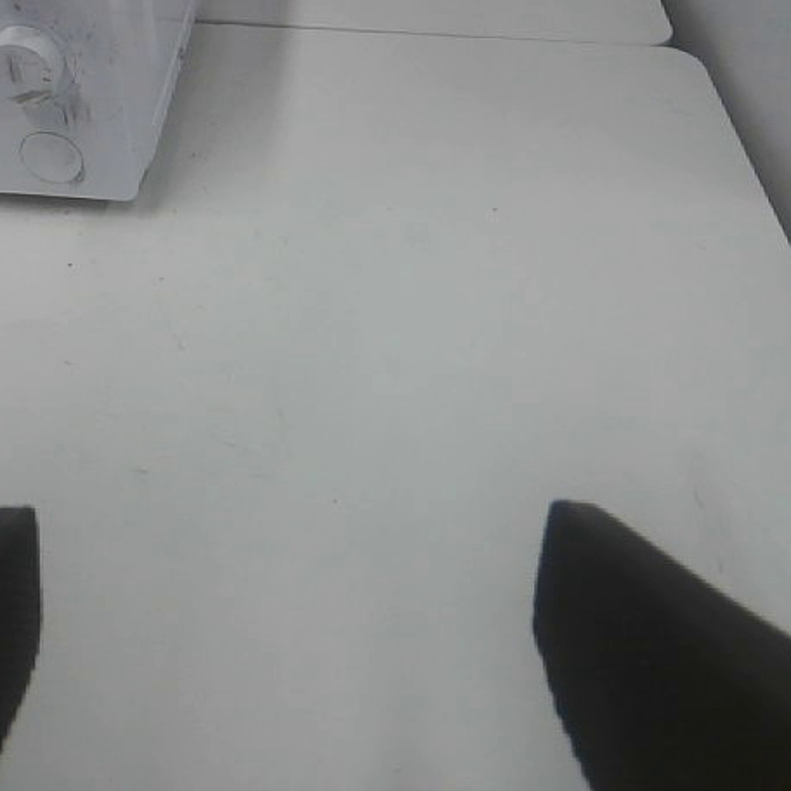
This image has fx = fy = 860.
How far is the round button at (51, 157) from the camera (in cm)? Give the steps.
Actual size ~ 3.6 cm
Endpoints: (21, 157), (82, 157)
Size in the image = 82 - 21 = 61 px
Depth = focal length * actual size / size in the image = 860 * 3.6 / 61 = 50.8 cm
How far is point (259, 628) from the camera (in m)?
0.366
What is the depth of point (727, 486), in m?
0.419
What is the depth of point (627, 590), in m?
0.095
